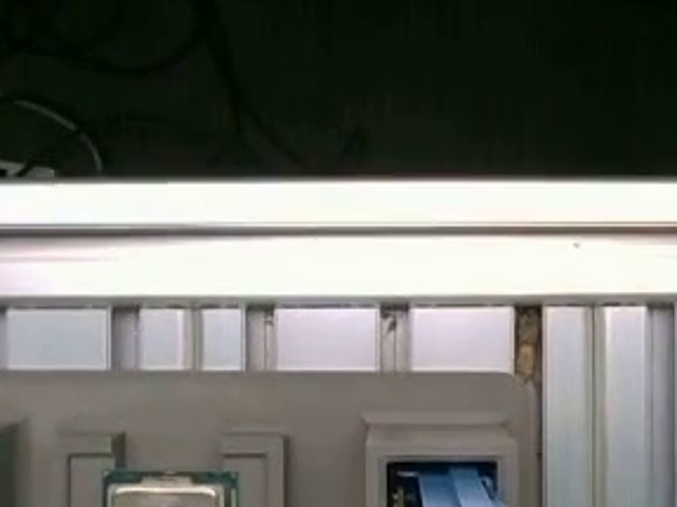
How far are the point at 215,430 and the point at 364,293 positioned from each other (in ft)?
0.191

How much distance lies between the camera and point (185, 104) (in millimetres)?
1135

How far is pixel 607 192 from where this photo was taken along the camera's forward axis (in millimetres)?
273

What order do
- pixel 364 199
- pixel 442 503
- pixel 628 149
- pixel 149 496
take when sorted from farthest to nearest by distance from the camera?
pixel 628 149 > pixel 364 199 > pixel 149 496 > pixel 442 503

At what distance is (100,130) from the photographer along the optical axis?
3.753ft

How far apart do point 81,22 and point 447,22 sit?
1.425 feet

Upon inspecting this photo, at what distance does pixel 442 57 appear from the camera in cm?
111.2

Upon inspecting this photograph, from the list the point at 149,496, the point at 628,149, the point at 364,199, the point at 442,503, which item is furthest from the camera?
the point at 628,149

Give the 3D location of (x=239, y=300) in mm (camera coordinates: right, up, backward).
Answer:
(-29, -14, -281)

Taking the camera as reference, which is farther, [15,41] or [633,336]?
[15,41]

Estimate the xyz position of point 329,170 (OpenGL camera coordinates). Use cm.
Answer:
(-0.9, 9.7, -111.6)

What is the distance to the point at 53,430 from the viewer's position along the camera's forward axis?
0.889 feet

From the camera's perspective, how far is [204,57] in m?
1.136

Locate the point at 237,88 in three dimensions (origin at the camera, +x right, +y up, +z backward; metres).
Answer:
(-0.117, 0.194, -1.130)

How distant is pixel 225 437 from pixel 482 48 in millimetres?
919

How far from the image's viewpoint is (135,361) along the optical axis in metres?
0.281

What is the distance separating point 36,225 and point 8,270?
1.6 cm

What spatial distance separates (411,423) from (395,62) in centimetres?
90.3

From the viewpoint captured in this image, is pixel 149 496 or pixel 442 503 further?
pixel 149 496

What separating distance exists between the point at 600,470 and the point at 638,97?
0.906 metres

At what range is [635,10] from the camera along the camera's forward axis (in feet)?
3.603

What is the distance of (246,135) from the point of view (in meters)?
1.127

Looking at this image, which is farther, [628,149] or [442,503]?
[628,149]
